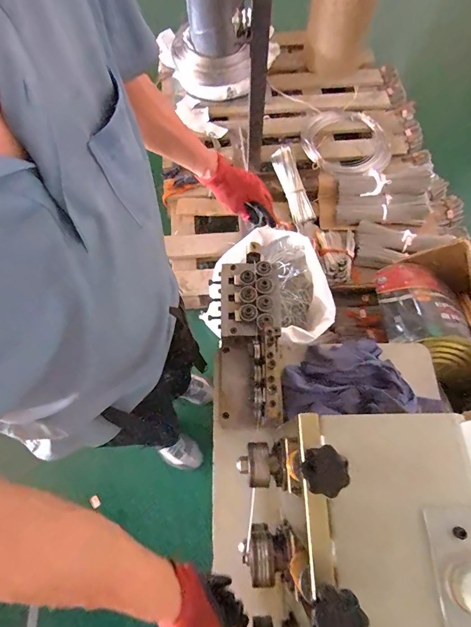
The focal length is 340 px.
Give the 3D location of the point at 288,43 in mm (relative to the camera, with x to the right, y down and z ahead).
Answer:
(271, -1374, 1766)

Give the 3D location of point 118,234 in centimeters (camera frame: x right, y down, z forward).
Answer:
(-10.2, -6.9, 30.1)

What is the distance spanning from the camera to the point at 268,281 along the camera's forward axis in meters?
0.661

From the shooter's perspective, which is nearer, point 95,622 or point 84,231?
point 84,231

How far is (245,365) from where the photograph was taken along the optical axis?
0.698m

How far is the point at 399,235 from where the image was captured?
1.284 meters

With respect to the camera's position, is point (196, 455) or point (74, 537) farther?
point (196, 455)

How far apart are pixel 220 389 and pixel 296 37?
1.884m

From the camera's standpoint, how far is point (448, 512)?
40.7 centimetres

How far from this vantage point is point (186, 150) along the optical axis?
1.823 ft

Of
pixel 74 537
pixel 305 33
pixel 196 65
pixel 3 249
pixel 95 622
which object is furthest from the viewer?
pixel 305 33

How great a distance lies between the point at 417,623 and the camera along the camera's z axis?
0.360 m

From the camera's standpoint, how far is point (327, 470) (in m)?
0.347

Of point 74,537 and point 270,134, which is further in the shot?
point 270,134

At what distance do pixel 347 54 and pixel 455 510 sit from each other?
1.969 m

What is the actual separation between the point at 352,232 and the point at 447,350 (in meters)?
0.579

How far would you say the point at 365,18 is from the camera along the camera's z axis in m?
1.639

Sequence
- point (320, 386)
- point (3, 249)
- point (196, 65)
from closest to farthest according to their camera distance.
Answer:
point (3, 249) → point (320, 386) → point (196, 65)

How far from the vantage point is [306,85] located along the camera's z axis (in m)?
1.727

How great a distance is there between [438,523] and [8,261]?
51.0 cm

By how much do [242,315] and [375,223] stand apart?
88.4 cm

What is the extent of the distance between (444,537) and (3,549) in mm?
455

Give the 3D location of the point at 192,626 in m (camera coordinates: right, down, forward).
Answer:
(-0.049, 0.363, 0.394)
